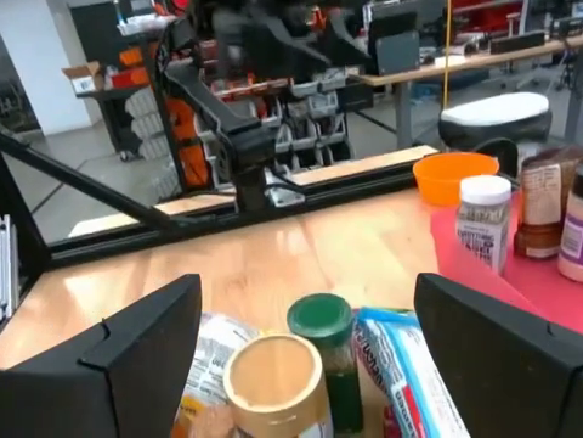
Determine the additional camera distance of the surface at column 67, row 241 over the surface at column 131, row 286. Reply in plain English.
12.0cm.
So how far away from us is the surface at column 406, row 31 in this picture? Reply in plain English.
Roughly 212.5cm from the viewpoint.
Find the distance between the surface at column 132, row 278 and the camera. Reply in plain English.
Maybe 55.3cm.
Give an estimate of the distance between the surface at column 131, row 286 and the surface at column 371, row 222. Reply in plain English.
Close to 35.7cm.
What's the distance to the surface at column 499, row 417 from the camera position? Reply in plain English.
It's roughly 7.5cm from the lens.
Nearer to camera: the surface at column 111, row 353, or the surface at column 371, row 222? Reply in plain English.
The surface at column 111, row 353, I think.
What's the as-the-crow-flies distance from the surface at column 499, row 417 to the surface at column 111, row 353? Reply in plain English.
Approximately 7.1cm.
